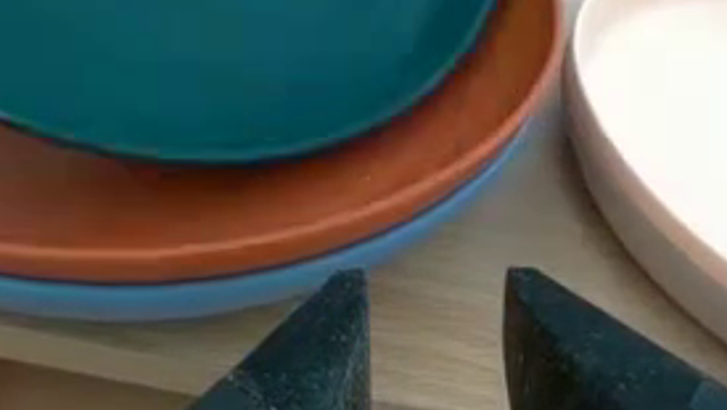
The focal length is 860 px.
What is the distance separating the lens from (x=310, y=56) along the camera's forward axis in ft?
0.677

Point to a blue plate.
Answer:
(107, 302)

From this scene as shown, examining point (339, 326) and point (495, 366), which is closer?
point (339, 326)

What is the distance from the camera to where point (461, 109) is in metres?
0.203

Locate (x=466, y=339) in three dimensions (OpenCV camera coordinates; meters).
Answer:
(0.022, 0.029, 0.188)

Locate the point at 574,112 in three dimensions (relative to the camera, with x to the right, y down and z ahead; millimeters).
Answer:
(55, -24, 223)

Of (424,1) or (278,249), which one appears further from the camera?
(424,1)

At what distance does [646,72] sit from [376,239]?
13.1cm

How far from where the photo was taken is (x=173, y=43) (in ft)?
0.641

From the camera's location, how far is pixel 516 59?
0.205 meters

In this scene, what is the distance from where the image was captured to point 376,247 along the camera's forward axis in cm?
16.4

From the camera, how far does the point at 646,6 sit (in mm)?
269

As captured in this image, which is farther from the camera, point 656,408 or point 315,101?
point 315,101

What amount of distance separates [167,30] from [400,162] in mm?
61

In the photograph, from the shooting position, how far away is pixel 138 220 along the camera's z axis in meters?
0.184

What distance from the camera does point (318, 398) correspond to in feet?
0.242

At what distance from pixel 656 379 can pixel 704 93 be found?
0.198 meters

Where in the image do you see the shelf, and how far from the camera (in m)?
(440, 345), 0.186 m

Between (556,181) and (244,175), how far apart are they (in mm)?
86
